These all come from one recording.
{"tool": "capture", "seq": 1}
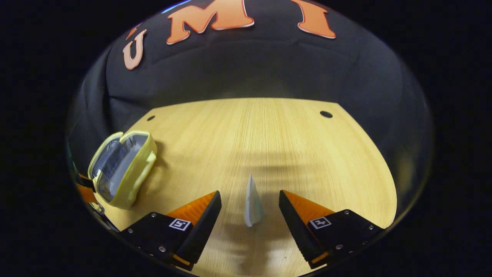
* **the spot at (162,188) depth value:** 205 mm
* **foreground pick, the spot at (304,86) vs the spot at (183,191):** the spot at (183,191)
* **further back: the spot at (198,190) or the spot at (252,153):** the spot at (252,153)
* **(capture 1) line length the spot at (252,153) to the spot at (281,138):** 85 mm
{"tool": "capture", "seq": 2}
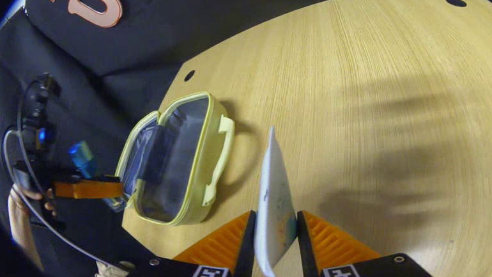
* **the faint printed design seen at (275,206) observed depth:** 116 mm
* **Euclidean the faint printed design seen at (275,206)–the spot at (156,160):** 392 mm
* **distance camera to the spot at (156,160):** 438 mm
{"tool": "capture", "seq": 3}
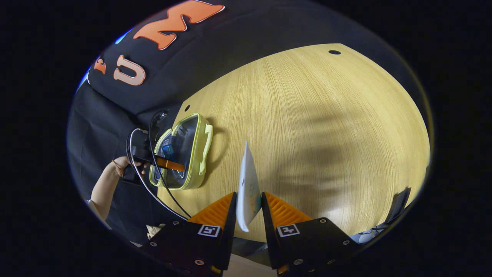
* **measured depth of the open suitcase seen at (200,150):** 333 mm
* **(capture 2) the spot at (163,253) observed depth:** 361 mm
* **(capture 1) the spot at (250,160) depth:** 256 mm
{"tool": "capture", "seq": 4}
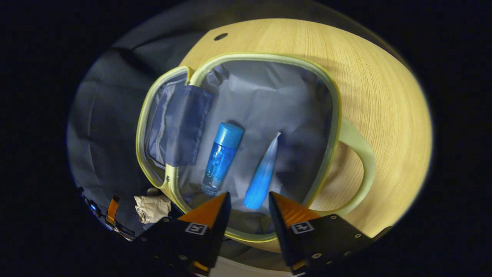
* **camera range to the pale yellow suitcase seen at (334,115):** 95 mm
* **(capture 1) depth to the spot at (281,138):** 294 mm
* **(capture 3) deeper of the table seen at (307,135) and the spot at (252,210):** the table seen at (307,135)
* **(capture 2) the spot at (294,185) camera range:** 260 mm
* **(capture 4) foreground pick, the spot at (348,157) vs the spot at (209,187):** the spot at (348,157)
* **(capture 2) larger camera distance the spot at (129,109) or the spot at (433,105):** the spot at (129,109)
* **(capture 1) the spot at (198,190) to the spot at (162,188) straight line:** 91 mm
